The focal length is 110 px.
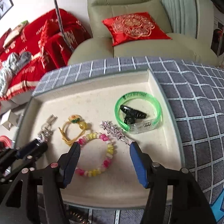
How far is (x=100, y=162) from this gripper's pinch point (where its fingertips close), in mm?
31

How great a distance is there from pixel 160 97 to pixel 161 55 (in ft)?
1.353

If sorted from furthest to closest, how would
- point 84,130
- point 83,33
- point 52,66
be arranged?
1. point 83,33
2. point 52,66
3. point 84,130

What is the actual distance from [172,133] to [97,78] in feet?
0.529

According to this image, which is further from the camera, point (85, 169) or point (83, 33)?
point (83, 33)

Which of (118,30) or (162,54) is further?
(118,30)

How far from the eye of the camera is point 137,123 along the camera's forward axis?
144 mm

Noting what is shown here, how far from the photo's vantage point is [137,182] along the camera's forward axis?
0.115 meters

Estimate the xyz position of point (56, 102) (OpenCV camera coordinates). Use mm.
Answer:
(-132, -25, 227)

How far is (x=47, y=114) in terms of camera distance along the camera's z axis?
21.1cm

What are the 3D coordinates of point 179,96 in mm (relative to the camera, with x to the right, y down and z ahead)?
(133, -31, 176)

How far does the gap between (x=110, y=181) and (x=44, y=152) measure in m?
0.132

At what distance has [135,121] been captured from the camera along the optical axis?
156 mm

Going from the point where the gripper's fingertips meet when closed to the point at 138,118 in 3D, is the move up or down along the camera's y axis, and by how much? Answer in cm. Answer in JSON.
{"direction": "up", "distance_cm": 3.4}

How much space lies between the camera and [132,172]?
0.408ft

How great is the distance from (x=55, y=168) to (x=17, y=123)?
63.45 inches

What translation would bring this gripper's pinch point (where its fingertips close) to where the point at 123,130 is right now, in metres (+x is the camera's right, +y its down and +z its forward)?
(0.025, -0.016, 0.029)

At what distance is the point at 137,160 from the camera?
0.089m

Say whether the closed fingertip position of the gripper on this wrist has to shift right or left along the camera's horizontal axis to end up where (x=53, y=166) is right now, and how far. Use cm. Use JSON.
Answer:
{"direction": "left", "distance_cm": 3.7}

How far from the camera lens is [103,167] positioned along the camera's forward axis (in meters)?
0.131

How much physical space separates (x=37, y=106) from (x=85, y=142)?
0.604 ft

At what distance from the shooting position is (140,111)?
0.156 meters

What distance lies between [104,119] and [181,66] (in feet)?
0.813

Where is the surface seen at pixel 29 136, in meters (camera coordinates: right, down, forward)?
(-0.191, 0.054, 0.187)

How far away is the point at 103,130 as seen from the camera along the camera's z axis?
166 millimetres

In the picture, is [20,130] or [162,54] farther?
[162,54]

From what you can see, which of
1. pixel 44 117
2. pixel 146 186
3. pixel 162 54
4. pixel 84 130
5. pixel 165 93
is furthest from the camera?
pixel 162 54
